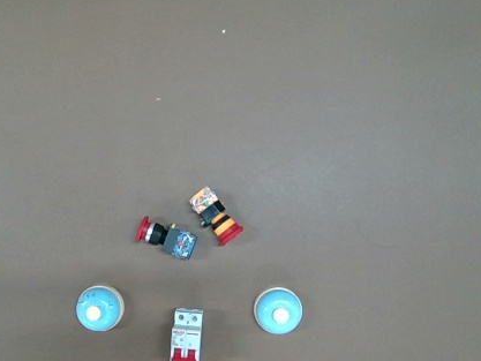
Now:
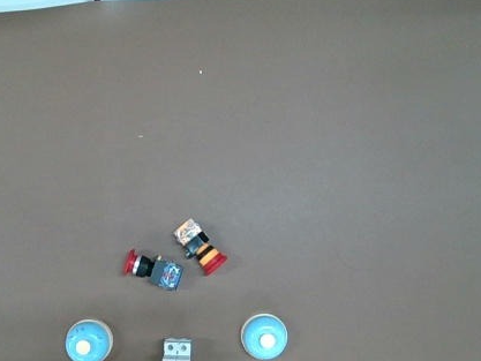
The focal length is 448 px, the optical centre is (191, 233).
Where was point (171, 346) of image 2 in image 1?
[182, 316]
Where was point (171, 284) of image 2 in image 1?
[184, 253]
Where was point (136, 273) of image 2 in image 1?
[149, 241]
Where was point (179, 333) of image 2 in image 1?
[191, 303]
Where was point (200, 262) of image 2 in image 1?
[215, 232]
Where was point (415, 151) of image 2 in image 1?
[451, 122]
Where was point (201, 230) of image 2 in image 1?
[217, 198]
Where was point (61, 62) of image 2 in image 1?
[78, 19]
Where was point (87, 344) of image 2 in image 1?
[97, 310]
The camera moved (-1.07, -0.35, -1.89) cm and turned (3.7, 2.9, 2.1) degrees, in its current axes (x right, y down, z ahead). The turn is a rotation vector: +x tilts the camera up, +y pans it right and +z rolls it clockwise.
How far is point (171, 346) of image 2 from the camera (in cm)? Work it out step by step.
In image 1: (182, 316)
Lens distortion: small
Corrected for the turn = (182, 316) rotated by (-3.7, -2.9, -2.1) degrees = (163, 347)
Shift in x = 163 - 171 = -8 px, too small to triangulate
Depth by eye ~ 59.2 cm
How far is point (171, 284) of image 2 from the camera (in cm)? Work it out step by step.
In image 1: (184, 253)
Lens distortion: small
Corrected for the turn = (184, 253) rotated by (-3.7, -2.9, -2.1) degrees = (162, 283)
Shift in x = 162 - 171 = -9 px, too small to triangulate
Depth by eye ~ 60.8 cm
